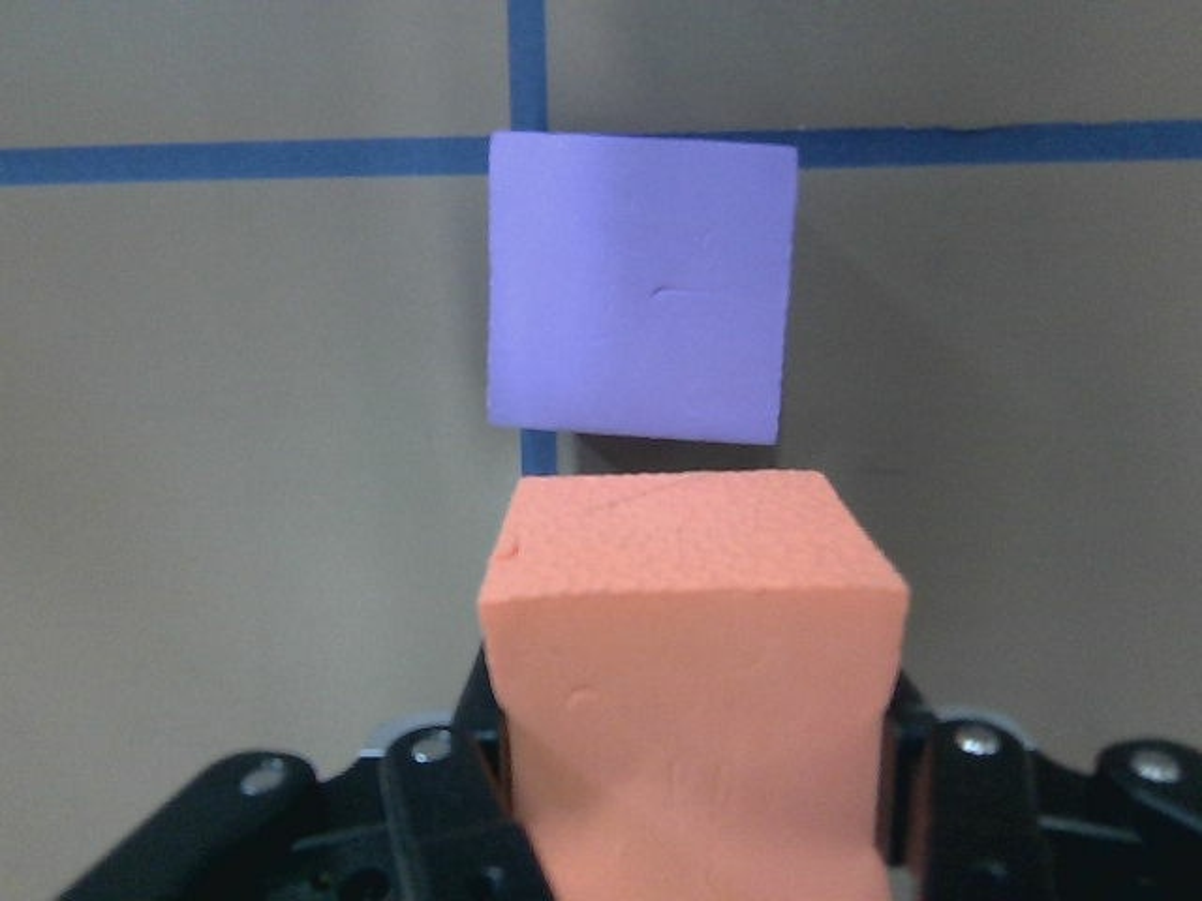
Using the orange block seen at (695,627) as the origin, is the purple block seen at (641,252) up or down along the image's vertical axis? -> up
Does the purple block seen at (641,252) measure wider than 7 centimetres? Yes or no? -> no
